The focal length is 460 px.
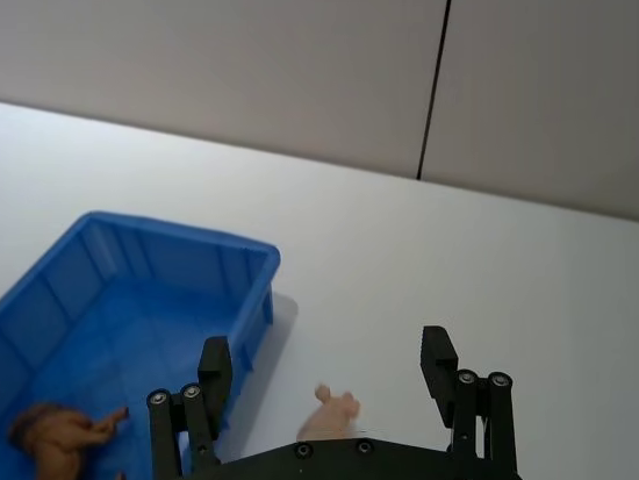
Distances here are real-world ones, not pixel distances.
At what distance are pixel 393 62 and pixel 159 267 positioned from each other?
1.001 feet

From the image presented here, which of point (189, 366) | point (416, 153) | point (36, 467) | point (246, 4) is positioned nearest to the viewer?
point (36, 467)

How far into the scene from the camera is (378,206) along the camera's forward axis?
0.504 meters

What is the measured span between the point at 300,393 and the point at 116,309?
0.585ft

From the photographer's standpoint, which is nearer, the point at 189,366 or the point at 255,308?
the point at 255,308

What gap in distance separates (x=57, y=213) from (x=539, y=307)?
0.500 meters

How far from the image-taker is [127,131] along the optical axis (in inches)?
24.23

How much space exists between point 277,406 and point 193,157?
0.348 metres

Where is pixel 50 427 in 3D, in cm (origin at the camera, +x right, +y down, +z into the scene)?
(-17.1, 11.9, 28.9)

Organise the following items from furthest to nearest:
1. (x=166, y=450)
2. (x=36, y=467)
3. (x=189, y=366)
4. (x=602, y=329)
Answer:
1. (x=602, y=329)
2. (x=189, y=366)
3. (x=36, y=467)
4. (x=166, y=450)

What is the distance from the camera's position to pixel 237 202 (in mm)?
509

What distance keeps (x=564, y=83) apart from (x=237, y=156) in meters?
0.366

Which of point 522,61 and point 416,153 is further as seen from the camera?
point 416,153

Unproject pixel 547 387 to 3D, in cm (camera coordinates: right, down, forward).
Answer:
(17.3, 11.2, 35.0)

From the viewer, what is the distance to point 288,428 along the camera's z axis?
32.9 centimetres

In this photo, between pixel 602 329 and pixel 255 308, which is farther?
pixel 602 329

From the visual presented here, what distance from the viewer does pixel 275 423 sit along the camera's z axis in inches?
13.04

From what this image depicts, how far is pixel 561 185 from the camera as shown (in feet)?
1.608

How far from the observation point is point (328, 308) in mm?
406

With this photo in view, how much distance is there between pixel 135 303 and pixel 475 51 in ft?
1.282

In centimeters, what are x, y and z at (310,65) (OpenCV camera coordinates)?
(-1.0, -19.1, 49.6)

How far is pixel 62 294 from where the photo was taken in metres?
0.364

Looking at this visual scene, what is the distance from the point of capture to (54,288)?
1.163 feet
